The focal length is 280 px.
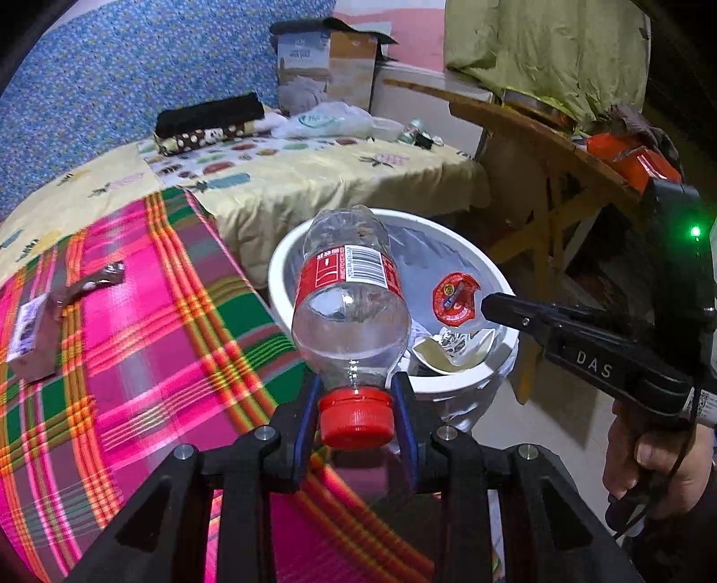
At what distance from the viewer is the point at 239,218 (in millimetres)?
478

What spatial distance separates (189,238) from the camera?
10.10 inches

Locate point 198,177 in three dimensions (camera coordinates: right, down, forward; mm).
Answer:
(-391, -329, 555)

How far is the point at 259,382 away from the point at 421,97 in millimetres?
1319

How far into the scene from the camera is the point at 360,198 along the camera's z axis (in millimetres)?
643

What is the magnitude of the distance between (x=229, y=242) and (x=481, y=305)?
463 mm

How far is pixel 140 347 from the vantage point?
0.532ft

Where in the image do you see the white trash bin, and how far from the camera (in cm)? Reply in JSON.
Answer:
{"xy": [287, 260], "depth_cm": 25.1}

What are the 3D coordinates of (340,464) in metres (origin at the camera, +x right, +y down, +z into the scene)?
(-0.008, 0.088, 0.139)

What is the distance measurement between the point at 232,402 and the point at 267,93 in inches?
60.59

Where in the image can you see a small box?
(32,334)

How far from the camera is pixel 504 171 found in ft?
2.92

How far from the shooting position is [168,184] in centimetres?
52.3

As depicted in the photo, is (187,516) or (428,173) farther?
(428,173)

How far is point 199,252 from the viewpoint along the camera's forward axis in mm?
243

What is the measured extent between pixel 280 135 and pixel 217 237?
2.659 ft

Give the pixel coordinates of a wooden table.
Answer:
[538,139]

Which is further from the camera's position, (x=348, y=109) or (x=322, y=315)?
(x=348, y=109)

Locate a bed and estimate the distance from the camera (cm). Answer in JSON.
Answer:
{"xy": [314, 175], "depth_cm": 60.2}

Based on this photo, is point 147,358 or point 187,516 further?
point 147,358

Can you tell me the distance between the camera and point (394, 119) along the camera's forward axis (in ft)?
3.64

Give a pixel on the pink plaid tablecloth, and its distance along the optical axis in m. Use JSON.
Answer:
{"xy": [135, 337], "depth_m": 0.167}

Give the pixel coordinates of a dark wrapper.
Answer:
(97, 280)
